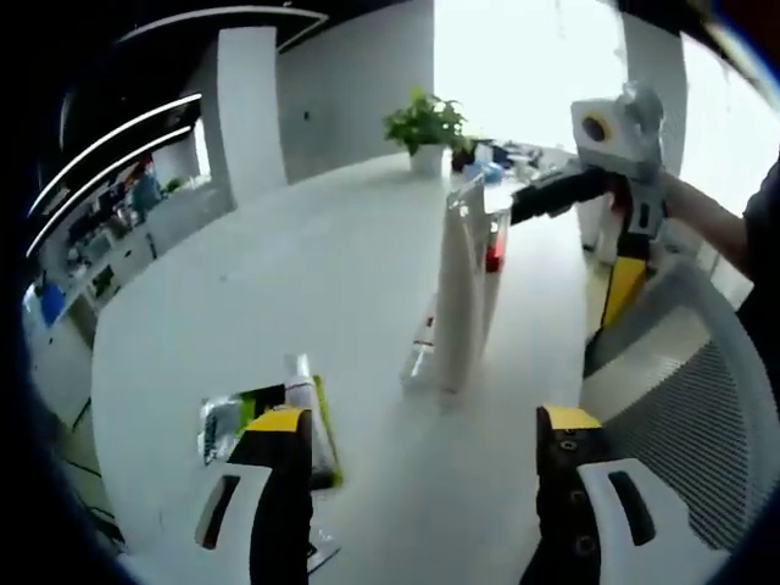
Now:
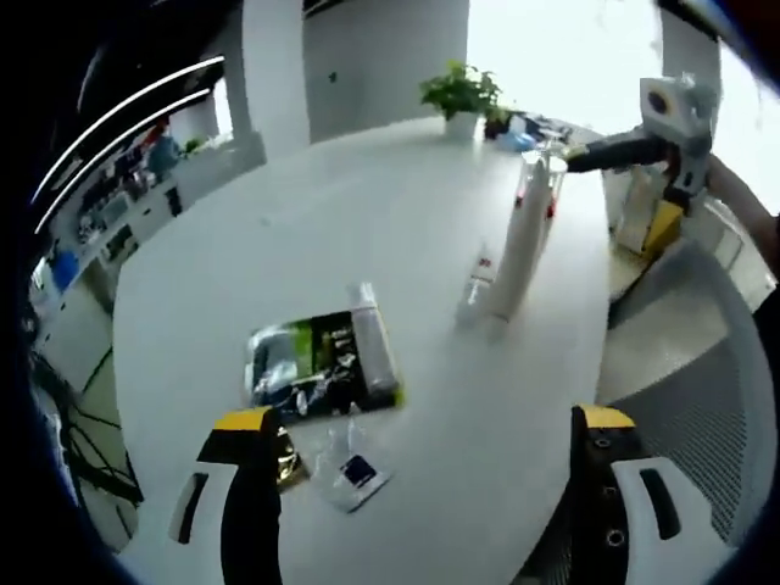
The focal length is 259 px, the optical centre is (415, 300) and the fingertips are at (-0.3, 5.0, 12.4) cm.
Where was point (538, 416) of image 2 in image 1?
[499, 485]
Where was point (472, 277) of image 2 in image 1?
[416, 342]
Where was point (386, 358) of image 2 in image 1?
[319, 439]
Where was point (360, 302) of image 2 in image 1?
[294, 377]
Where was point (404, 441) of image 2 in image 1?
[348, 520]
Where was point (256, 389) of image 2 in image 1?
[207, 459]
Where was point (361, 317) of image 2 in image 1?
[293, 394]
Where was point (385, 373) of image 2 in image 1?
[317, 456]
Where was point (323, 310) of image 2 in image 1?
[266, 381]
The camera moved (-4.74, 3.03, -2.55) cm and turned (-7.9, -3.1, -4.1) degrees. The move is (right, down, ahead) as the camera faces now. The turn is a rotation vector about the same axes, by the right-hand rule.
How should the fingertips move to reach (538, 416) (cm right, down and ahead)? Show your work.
Same point in image 1: (499, 485)
Lens distortion: too large to triangulate
Depth ≈ 19.5 cm
Right of the camera ≈ 10.9 cm
Down from the camera ≈ 10.3 cm
Offset = (right, down, depth) - fingertips = (10.9, 10.3, 19.5) - (-0.3, 5.0, 12.4) = (11.2, 5.3, 7.1) cm
Would closing now pinch that exact spot? no
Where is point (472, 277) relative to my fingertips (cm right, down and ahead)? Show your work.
Same point in image 1: (416, 342)
Lens distortion: small
With the camera's turn undone = (416, 342) rotated by (7.9, 3.1, 4.1) degrees = (428, 306)
Shift in x = 428 - 472 = -44 px
Pixels from centre = 428 - 415 = 13 px
Depth = (focal length × move right - pixels from centre × move ahead) / shift = (259 × (-4.74) - 13 × (-2.55)) / (-44) = (-1227.66 - (-33.15)) / (-44) = -1194.51 / (-44) = 27.1 cm
Right of the camera ≈ 6.2 cm
Down from the camera ≈ -2.5 cm
Offset = (right, down, depth) - fingertips = (6.2, -2.5, 27.1) - (-0.3, 5.0, 12.4) = (6.5, -7.5, 14.7) cm
Would closing now pinch that exact spot? no
